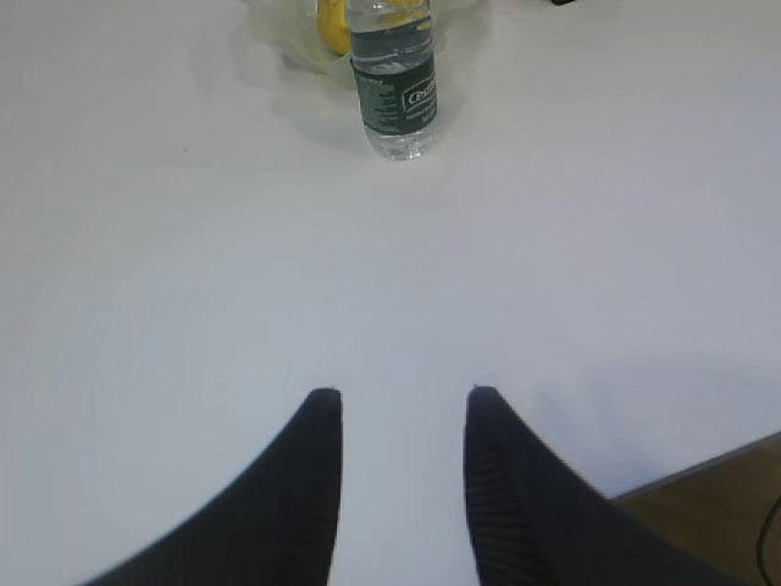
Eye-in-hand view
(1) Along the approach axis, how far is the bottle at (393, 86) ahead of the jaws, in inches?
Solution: Roughly 13.2 inches.
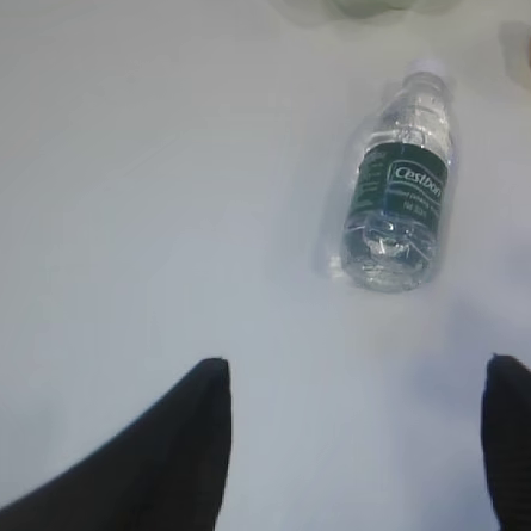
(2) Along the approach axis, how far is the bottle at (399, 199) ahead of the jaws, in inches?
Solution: Roughly 9.8 inches.
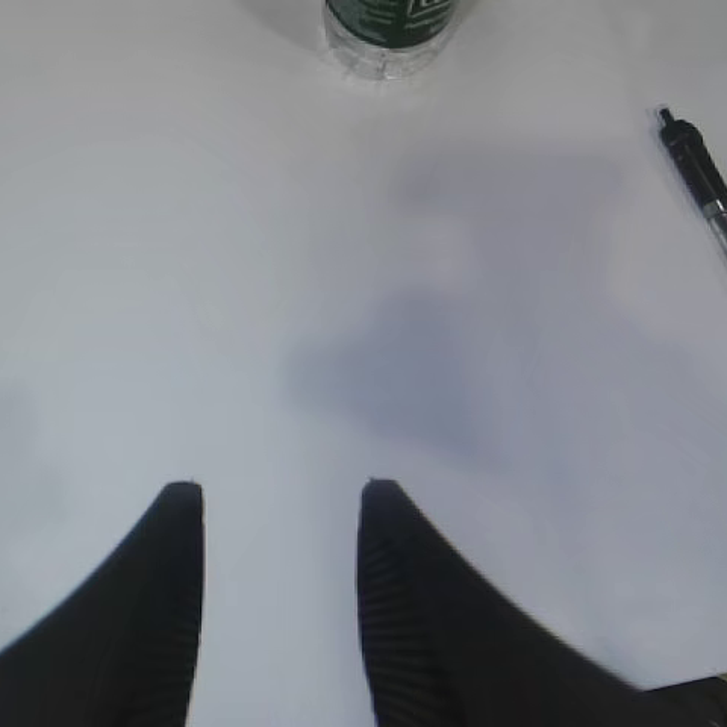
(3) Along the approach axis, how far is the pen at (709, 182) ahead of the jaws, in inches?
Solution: Roughly 9.9 inches.
